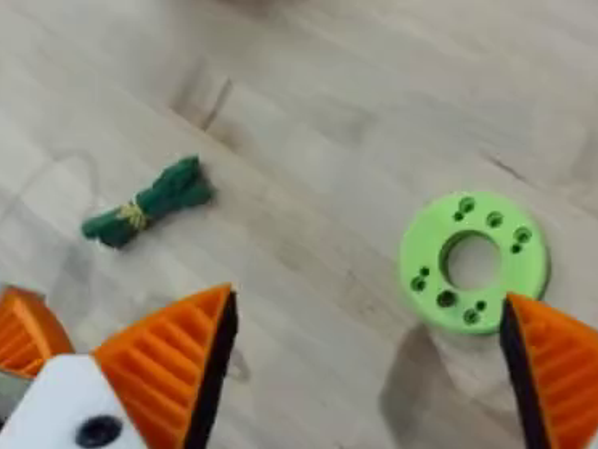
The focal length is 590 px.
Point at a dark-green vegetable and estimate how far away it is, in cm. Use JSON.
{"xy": [150, 201], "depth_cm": 43.2}
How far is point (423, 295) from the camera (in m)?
0.361
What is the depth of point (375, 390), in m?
0.382
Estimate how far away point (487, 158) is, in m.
0.378
